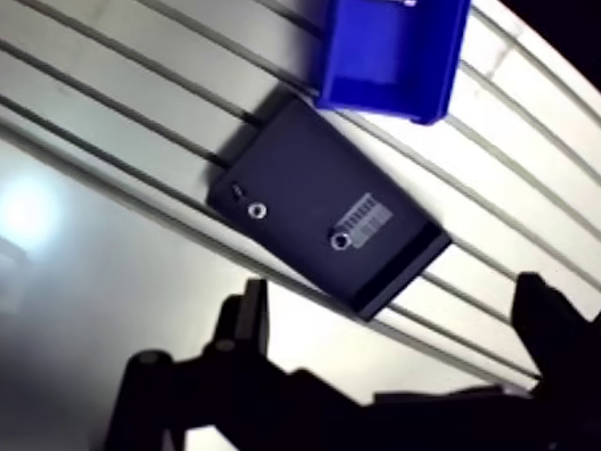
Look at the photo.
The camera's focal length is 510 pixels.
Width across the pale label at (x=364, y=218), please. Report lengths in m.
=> 0.044
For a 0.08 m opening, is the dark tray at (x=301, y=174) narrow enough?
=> no
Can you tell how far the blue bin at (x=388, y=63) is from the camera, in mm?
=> 438
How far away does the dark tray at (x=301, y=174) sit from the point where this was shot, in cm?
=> 47.5
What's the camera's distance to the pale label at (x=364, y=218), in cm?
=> 49.5
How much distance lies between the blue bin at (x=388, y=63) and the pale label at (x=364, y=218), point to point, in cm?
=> 15.1
